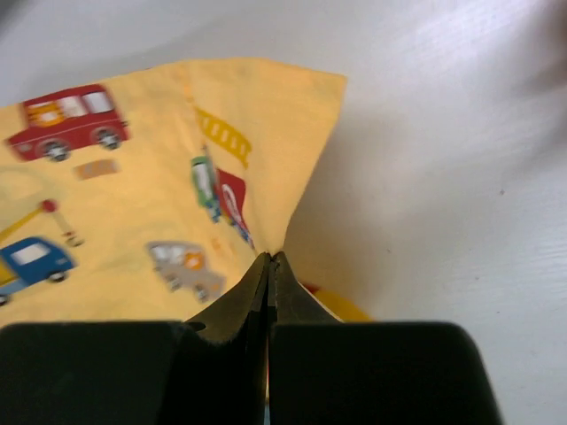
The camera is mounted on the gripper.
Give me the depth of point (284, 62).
25.9cm

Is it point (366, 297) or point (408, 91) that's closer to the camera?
point (408, 91)

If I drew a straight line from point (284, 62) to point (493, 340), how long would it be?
25.5cm

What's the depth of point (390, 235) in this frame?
26.2cm

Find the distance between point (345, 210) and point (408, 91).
9.5cm

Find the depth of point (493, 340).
25.3cm

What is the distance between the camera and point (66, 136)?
27.6cm

